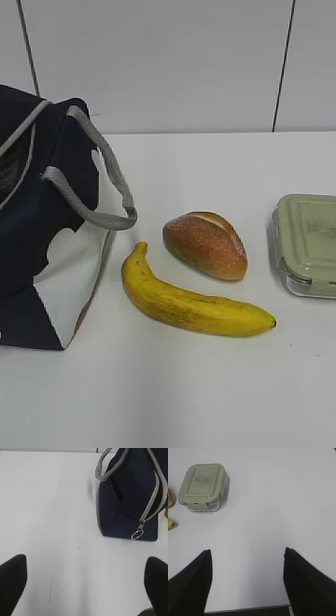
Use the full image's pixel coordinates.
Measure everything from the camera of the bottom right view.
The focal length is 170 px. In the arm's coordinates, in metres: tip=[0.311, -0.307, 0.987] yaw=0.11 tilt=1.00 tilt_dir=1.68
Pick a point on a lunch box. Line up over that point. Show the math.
Lunch box: pixel (201, 485)
Going straight down, the gripper lands at: (245, 608)
Offset right in the image ≈ -0.106 m
Offset up in the image ≈ 0.265 m
Image right, in the arm's axes = (cos(yaw), sin(yaw)) = (cos(0.11), sin(0.11)) = (0.994, 0.110)
Image up, in the arm's axes = (-sin(yaw), cos(yaw)) = (-0.110, 0.994)
Move = offset right · image right + offset up · image up = -0.106 · (0.994, 0.110) + 0.265 · (-0.110, 0.994) = (-0.135, 0.252) m
New position = tip + move = (0.311, -0.307) + (-0.135, 0.252) = (0.176, -0.055) m
Distance to move = √((-0.135)² + 0.252²) = 0.286 m
Lined up before the move (within 0.02 m)? 0.286 ≥ 0.02, so no
